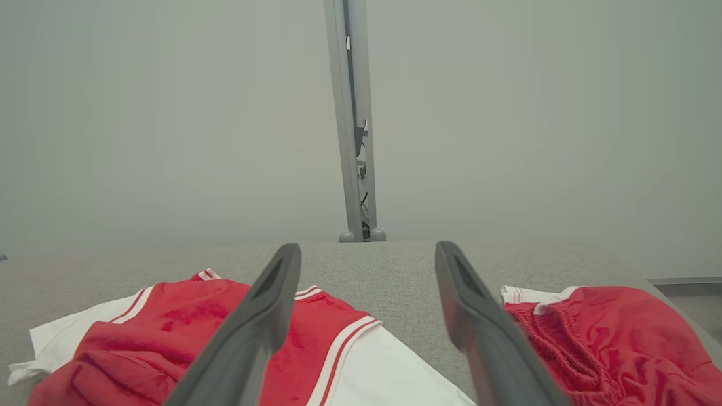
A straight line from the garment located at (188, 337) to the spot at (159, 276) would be 9 in long.
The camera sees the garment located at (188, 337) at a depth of 10 in.
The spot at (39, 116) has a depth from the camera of 29 in.
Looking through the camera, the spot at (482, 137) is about 28 in away.
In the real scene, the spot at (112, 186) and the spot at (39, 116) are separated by 8 in, point to point.
